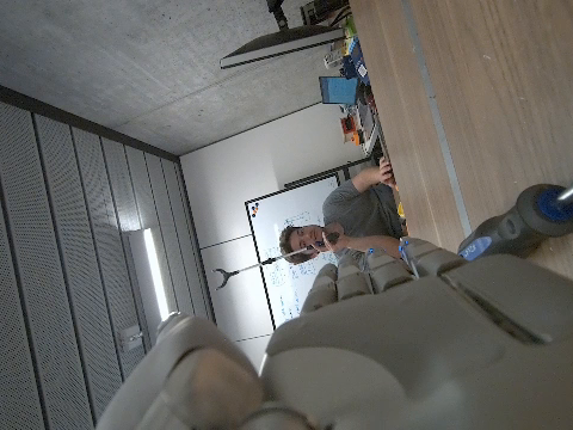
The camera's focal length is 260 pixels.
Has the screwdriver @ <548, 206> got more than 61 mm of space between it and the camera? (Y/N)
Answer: Y
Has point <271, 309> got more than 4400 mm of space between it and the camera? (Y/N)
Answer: N
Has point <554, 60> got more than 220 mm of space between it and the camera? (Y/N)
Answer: N
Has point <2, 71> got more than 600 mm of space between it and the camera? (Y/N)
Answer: Y
